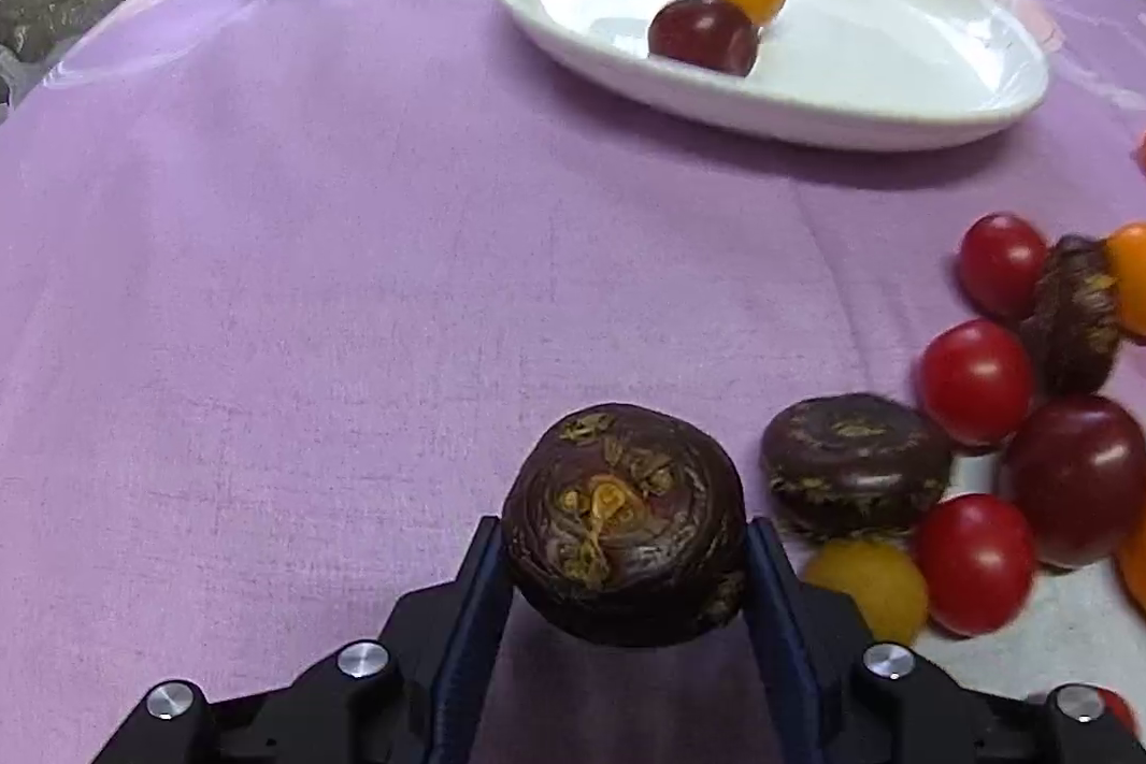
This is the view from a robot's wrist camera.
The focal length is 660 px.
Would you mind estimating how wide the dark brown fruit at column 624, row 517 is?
1.6 in
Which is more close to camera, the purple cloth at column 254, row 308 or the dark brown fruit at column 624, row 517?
the dark brown fruit
